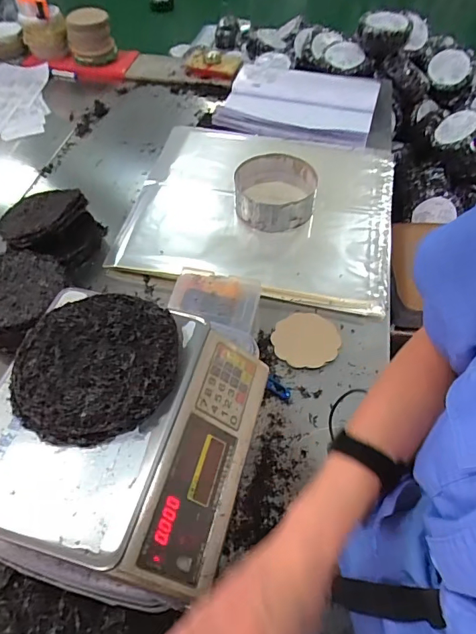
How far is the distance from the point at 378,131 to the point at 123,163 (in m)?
0.840

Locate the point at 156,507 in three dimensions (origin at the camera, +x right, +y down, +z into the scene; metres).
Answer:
(-0.094, 0.219, 0.506)

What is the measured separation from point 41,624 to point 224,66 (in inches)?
68.82

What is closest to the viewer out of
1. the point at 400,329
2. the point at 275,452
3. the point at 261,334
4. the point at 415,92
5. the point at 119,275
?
the point at 275,452

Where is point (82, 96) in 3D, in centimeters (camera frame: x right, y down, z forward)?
(-56.0, -79.4, 158.7)

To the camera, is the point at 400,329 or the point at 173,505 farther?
the point at 400,329

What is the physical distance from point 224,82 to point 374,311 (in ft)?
3.744

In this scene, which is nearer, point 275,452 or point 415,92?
point 275,452

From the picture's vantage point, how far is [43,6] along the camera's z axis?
1462 millimetres

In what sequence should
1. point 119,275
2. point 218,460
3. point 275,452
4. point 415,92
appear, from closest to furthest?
point 218,460
point 275,452
point 119,275
point 415,92

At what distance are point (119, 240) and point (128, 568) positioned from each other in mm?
882

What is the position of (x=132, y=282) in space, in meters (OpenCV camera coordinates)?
(-0.253, -0.083, 1.052)

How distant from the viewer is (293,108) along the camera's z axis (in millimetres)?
1456

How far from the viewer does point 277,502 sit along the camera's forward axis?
736 millimetres

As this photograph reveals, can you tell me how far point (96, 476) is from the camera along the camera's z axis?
1.625 feet

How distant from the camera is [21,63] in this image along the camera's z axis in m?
1.624

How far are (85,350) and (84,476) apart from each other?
154 mm

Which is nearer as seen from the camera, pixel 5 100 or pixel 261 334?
pixel 261 334

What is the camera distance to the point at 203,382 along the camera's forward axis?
0.598m

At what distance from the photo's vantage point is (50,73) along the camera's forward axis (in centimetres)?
160.1

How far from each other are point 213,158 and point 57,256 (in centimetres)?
54.6

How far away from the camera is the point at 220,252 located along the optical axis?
1.090 meters

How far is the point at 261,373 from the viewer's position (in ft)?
2.211
